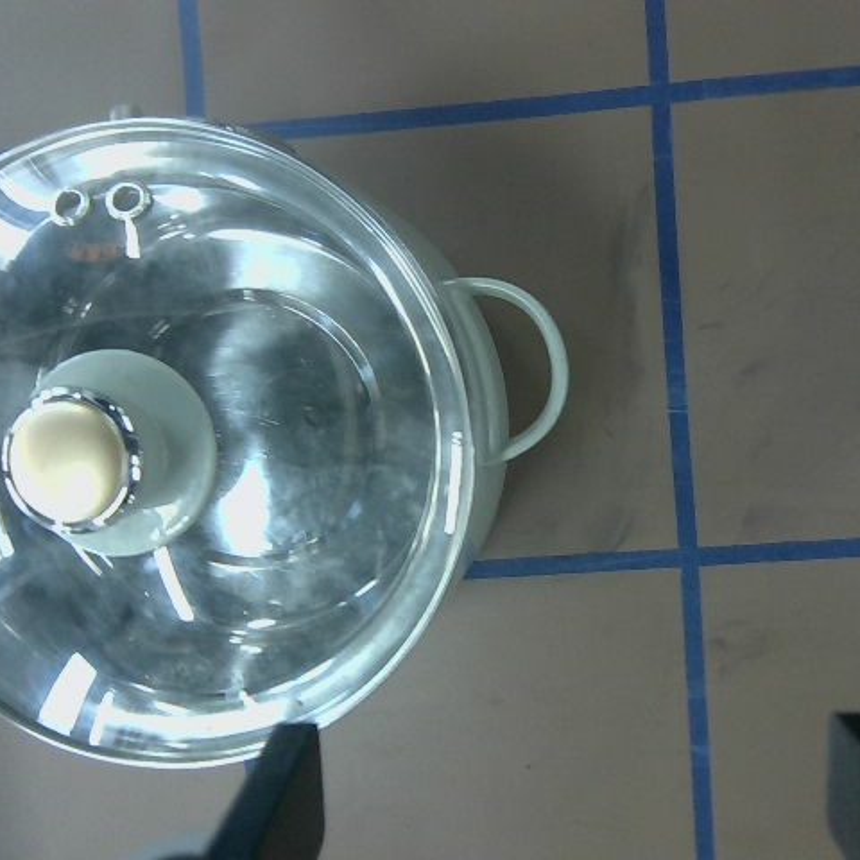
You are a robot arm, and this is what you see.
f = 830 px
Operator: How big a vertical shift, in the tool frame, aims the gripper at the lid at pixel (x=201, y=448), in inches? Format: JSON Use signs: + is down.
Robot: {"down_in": -1.6}
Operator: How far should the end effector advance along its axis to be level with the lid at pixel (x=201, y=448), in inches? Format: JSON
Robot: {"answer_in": 4.6}
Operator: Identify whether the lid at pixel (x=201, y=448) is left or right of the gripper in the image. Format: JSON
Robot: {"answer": "left"}
